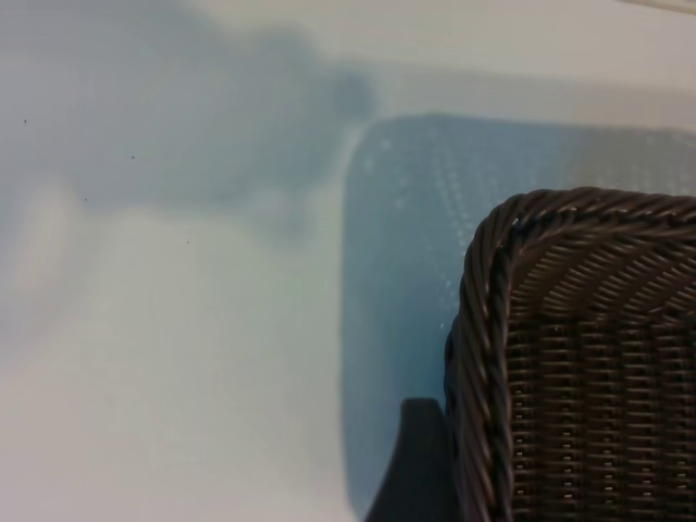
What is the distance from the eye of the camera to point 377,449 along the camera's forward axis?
231mm

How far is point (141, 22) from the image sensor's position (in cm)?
23.5

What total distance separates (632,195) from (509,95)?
0.088 meters

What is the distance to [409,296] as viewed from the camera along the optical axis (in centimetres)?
24.4

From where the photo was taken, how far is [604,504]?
9.67 inches

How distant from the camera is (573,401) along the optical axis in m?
0.250

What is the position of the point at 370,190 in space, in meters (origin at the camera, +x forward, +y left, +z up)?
(0.247, -0.006, 0.024)

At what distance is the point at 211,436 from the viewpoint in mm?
217

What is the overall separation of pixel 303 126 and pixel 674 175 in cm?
18.8

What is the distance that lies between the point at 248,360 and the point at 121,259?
0.063 metres

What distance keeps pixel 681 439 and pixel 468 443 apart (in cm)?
13.6

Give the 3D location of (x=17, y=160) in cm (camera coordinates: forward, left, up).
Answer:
(21.6, 12.8, 3.3)

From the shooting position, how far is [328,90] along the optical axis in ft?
0.818

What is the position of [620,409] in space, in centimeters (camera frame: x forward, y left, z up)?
(25.3, -11.8, -7.3)

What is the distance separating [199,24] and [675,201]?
0.661 feet

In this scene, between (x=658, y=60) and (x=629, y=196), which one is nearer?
(x=629, y=196)

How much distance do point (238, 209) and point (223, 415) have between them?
0.269ft

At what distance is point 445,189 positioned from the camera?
0.837 ft

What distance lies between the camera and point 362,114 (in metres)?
0.251

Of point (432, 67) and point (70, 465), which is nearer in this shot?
point (70, 465)

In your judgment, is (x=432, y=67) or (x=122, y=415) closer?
(x=122, y=415)
